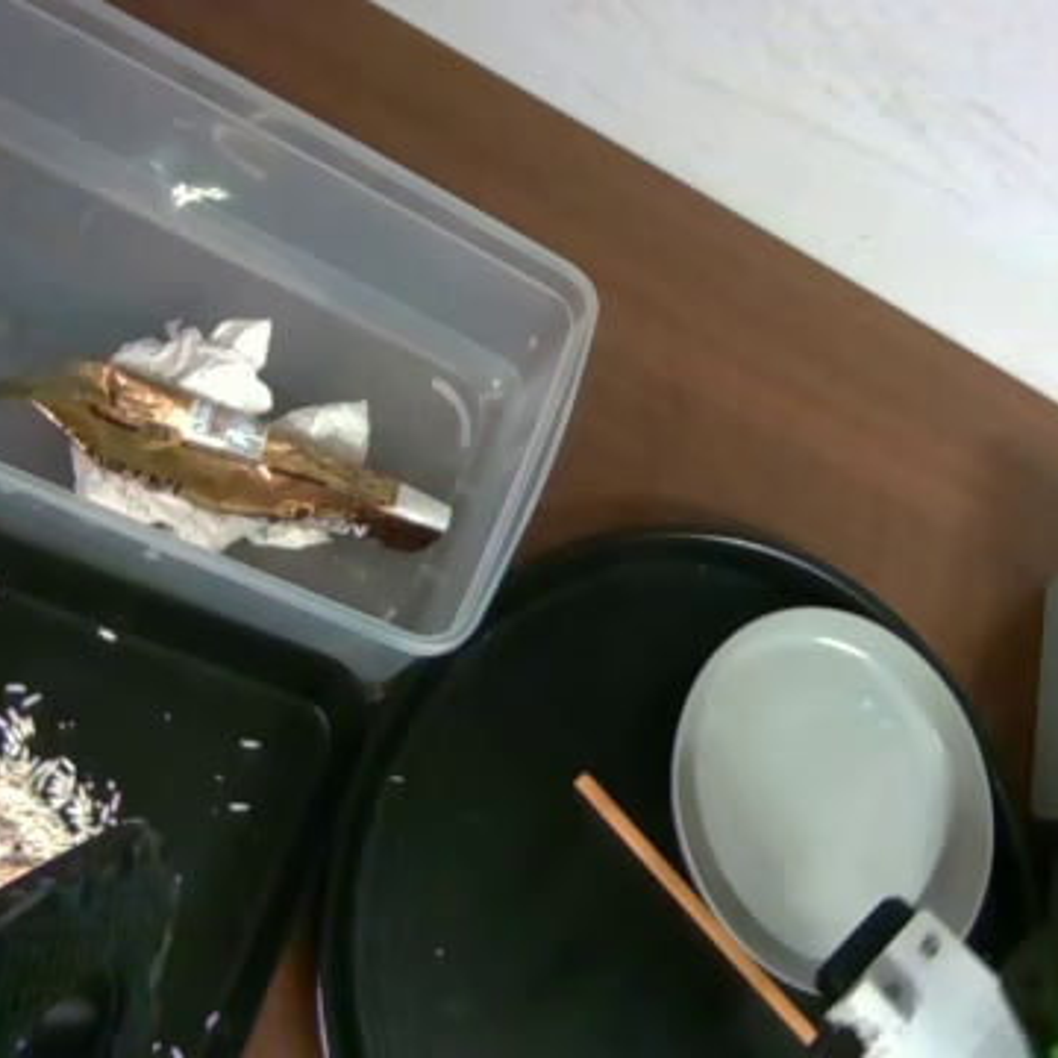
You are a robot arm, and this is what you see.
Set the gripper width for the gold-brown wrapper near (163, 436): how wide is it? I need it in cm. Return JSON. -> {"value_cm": 3.9}
